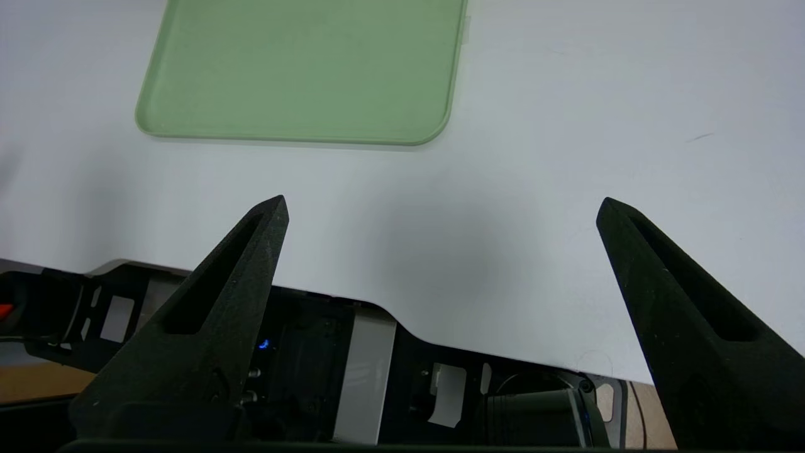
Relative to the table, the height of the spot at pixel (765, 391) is 26.0 cm.
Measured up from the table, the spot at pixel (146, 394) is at 28.8 cm.
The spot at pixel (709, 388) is 25.2 cm above the table.
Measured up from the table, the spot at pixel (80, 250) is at 0.0 cm.
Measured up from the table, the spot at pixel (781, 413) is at 26.2 cm.
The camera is 34.0 cm above the table.
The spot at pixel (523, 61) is 0.0 cm above the table.
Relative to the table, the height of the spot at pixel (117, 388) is 28.9 cm.
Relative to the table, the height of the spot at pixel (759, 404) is 26.2 cm.
